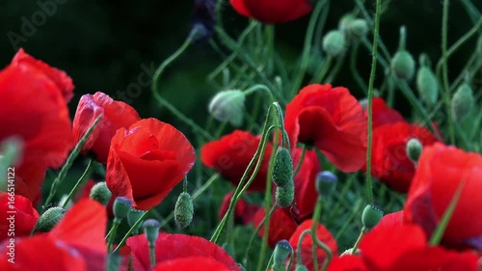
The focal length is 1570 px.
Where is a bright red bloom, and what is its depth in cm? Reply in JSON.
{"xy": [176, 251], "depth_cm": 79.0}
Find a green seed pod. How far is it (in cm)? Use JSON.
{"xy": [282, 168], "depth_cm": 88.1}
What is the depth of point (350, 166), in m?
1.067
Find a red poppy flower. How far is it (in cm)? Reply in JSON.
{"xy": [147, 162], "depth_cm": 84.8}
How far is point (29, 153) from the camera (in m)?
0.730
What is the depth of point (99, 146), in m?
0.926
